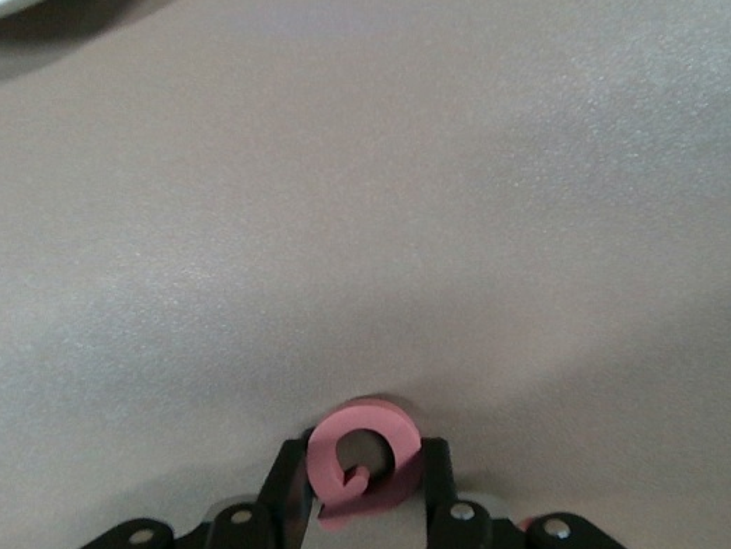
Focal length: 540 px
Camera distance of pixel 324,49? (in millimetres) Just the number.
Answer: 154
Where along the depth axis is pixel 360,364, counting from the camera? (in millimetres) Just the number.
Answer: 160
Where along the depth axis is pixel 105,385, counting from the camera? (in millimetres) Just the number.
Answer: 173
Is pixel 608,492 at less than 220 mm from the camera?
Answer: yep
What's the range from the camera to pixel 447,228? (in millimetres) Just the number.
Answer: 153
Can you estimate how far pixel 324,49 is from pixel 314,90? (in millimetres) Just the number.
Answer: 12
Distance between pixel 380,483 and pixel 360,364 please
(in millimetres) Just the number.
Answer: 34
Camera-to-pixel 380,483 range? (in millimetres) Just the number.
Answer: 153
